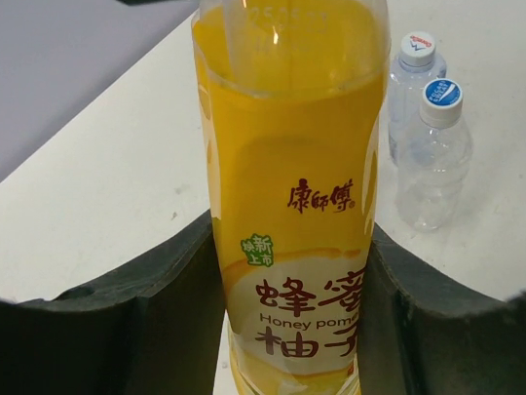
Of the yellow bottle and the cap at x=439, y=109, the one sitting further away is the cap.
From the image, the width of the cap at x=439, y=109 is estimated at 28 mm.
